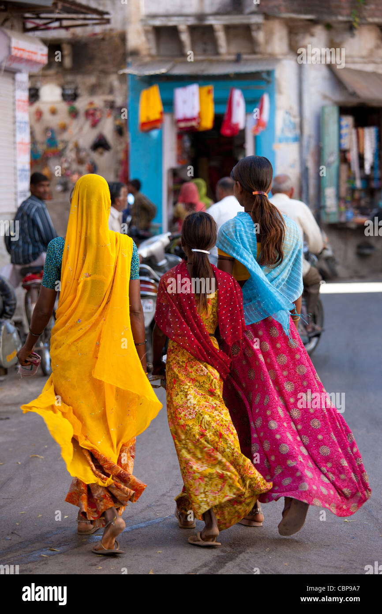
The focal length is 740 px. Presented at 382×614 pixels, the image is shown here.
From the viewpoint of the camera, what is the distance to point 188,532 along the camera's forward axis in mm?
3715

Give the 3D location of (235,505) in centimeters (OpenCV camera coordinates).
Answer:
(21, 92, 343)

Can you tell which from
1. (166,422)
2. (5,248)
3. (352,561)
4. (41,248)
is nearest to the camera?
(352,561)

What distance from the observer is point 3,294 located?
705 centimetres

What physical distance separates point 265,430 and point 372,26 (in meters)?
13.4

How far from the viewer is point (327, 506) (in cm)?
343

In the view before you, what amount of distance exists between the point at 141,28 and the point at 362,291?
650 cm

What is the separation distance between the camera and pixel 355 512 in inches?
149

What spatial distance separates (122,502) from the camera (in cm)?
341

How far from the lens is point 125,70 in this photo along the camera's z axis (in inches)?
531

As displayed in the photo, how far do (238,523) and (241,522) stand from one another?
21 millimetres

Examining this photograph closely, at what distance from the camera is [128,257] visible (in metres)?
3.53

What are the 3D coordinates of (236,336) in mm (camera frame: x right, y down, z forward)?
(220, 143, 3549)

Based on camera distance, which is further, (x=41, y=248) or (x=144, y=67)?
(x=144, y=67)

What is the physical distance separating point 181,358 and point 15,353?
382cm

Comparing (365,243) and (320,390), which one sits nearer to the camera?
(320,390)

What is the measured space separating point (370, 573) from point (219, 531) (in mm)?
715

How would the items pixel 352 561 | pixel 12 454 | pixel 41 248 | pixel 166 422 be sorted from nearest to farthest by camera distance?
pixel 352 561
pixel 12 454
pixel 166 422
pixel 41 248

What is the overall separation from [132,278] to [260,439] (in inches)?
39.3

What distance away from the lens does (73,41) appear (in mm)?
14109

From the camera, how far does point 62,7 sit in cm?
937

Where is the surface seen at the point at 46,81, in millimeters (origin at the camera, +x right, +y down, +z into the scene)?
(-2808, -4372, 14289)
